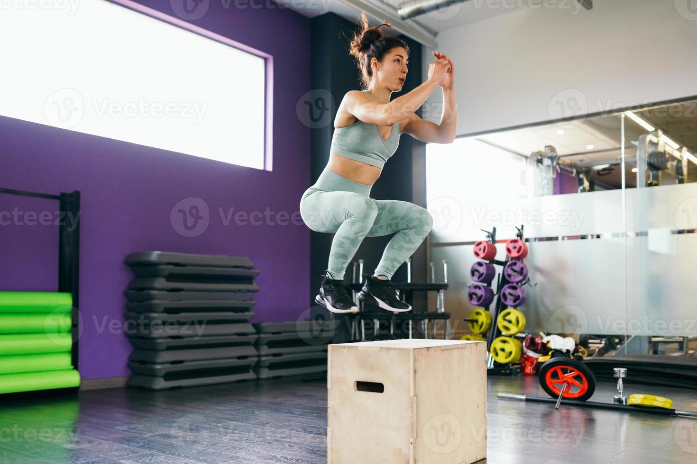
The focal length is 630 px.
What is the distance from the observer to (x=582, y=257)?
621cm

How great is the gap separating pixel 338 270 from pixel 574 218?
461 cm

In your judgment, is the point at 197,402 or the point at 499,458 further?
the point at 197,402

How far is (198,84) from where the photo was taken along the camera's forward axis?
5.53 metres

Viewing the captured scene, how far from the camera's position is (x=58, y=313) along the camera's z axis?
4.17m

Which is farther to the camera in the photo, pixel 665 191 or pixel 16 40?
pixel 665 191

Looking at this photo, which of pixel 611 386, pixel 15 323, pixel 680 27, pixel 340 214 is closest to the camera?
pixel 340 214

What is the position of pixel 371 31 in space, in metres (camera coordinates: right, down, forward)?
(0.08, -0.73, 2.33)

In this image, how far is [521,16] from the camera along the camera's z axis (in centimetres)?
668

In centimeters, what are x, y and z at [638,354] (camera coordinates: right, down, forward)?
(237, 100, 517)

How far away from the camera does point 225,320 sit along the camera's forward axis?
512 cm

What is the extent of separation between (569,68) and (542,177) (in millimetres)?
1108

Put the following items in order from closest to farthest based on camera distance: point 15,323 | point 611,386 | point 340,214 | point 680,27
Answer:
point 340,214
point 15,323
point 611,386
point 680,27

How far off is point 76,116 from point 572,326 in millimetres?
4786

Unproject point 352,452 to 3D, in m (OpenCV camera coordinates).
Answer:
(0.01, 0.79, 2.28)

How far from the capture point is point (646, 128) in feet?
19.5

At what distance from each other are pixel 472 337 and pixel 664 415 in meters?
2.77

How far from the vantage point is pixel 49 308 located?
4125 millimetres

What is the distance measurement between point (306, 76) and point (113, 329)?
3193 mm

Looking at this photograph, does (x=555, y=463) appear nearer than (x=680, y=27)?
Yes

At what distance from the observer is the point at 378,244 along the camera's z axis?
6762 millimetres

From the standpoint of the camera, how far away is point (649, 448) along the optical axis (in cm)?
265

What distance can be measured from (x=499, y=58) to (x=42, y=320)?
511cm
